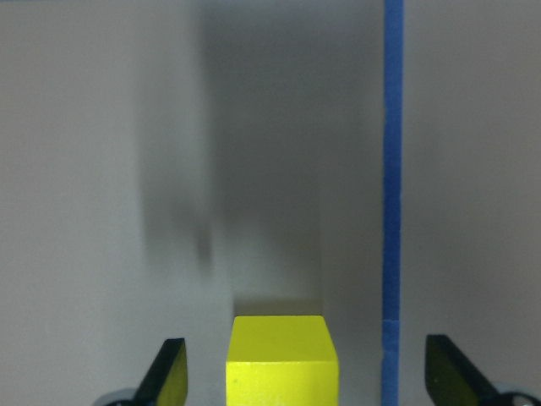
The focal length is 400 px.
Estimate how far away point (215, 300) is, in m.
0.220
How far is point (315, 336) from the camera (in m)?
0.193
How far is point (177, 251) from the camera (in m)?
0.214
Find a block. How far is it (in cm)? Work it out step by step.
Location: (282, 359)
Endpoints: (226, 360), (337, 360)
Size in pixels = 337 - 226 = 111 px
Real size ~ 4.9 cm
Depth = focal length * real size / size in pixels = 400 * 4.9 / 111 = 17.7 cm
